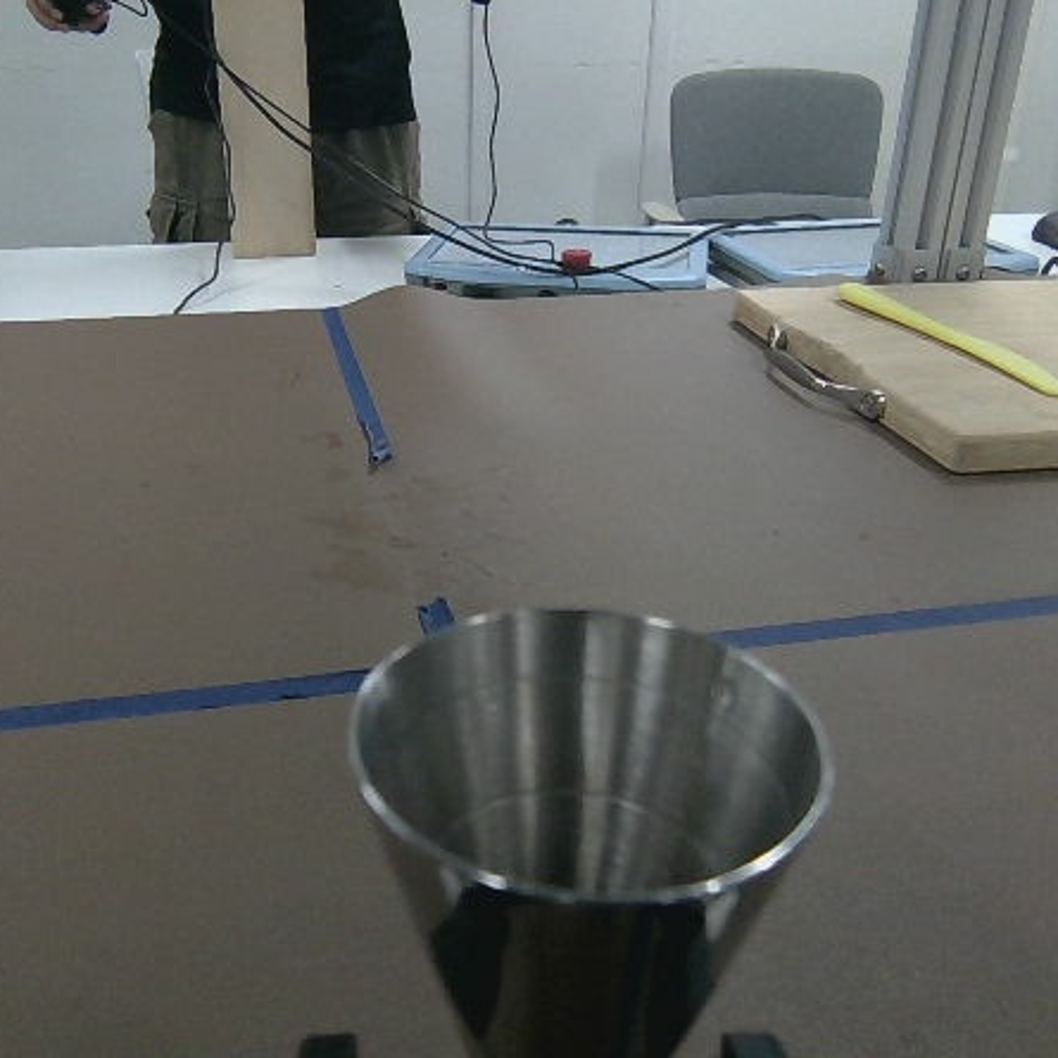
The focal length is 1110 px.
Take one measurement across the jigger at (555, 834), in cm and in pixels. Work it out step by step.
Real size ≈ 5.0 cm
Opposite edges: (381, 834), (807, 834)
Size in the image = 807 − 381 = 426 px
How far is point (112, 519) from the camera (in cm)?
41.9
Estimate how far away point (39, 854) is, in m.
0.259
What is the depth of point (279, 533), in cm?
41.0
